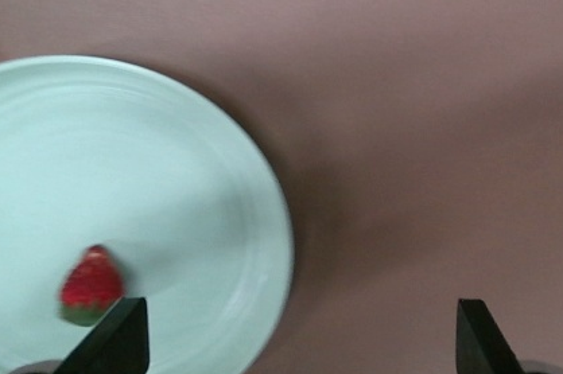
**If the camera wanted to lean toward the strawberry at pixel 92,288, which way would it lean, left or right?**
left

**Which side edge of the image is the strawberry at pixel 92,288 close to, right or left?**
left

